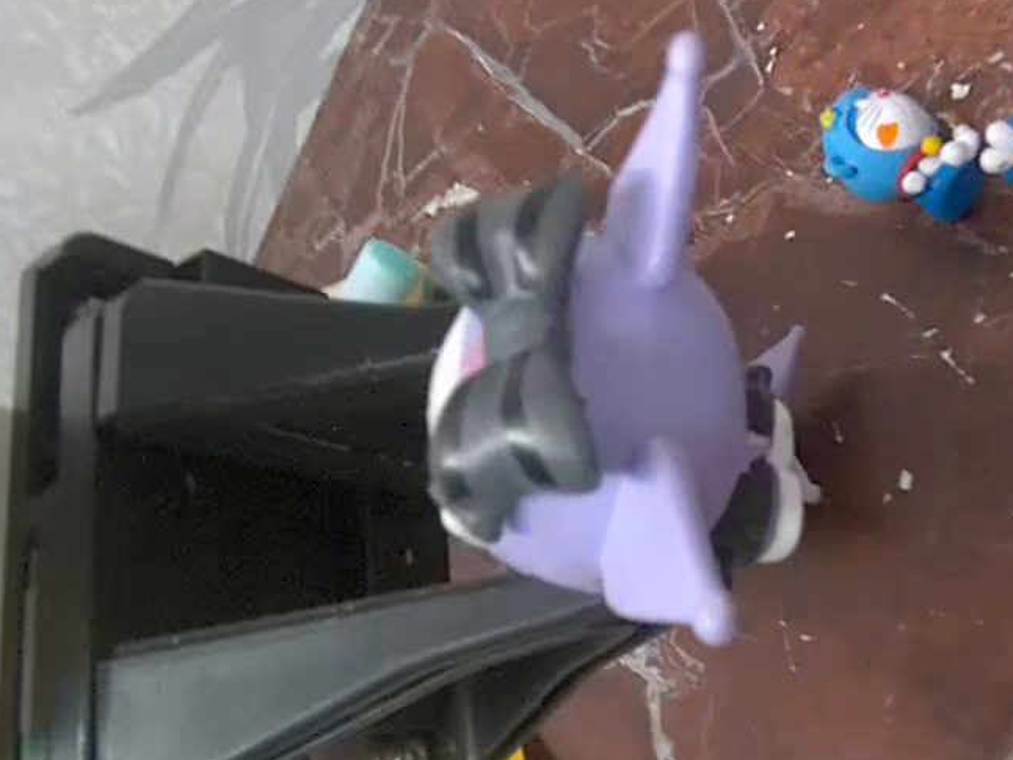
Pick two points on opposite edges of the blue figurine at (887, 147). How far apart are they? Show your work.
Physical size ≈ 4.8 cm
Endpoints: (823, 126), (986, 180)
Apparent size = √((986 − 823)² + (180 − 126)²) = 172 px
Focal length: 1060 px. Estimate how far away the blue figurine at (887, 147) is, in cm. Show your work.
Depth = focal length × physical size ÷ apparent size = 1060 × 4.8 ÷ 172 = 29.6 cm
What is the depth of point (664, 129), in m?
0.101
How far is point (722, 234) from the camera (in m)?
0.371
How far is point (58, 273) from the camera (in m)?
0.166
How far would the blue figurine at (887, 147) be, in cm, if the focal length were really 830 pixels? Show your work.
Depth = focal length × physical size ÷ apparent size = 830 × 4.8 ÷ 172 = 23.2 cm
